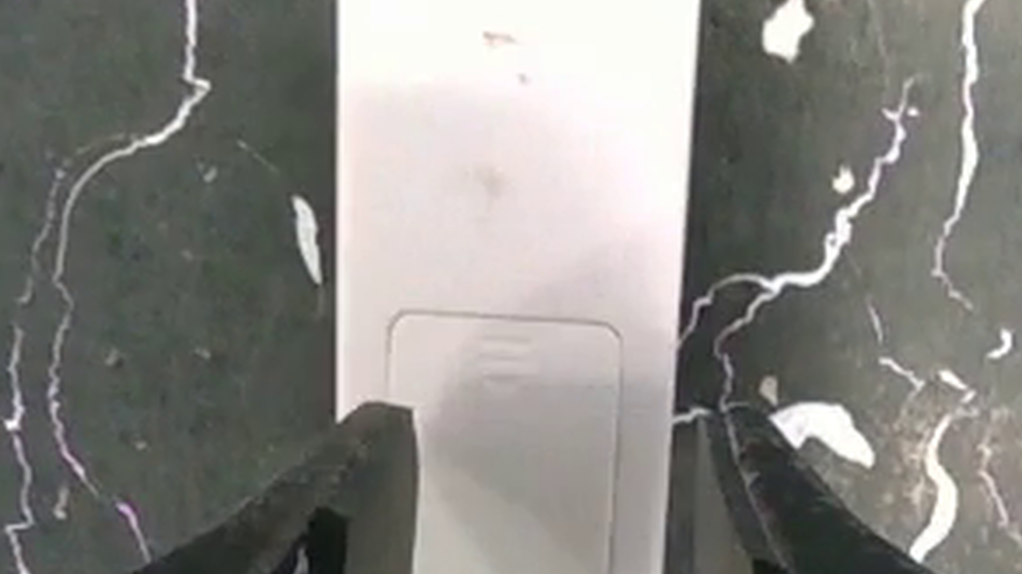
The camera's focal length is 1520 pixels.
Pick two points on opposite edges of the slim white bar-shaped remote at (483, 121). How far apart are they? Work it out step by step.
Physical size ≈ 3.5 cm
Edge pixels: (340, 119), (690, 125)
Size in pixels = √((690 − 340)² + (125 − 119)²) = 350 px
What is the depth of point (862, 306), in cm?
17.5
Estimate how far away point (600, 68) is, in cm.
14.7
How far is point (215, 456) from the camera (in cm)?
18.3
